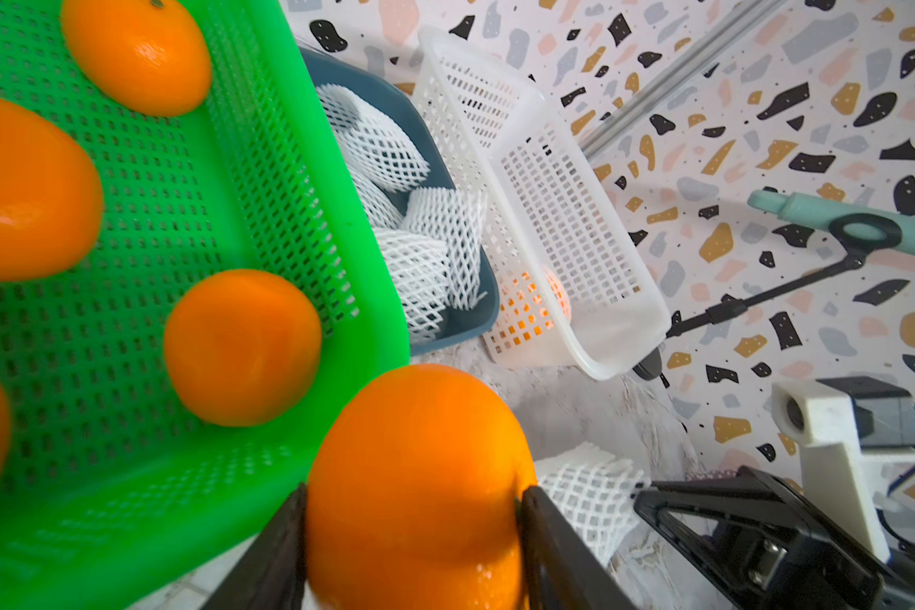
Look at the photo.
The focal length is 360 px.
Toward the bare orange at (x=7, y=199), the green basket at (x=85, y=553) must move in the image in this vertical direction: up.
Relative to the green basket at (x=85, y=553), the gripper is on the right.
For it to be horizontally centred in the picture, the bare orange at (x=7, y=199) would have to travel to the right.
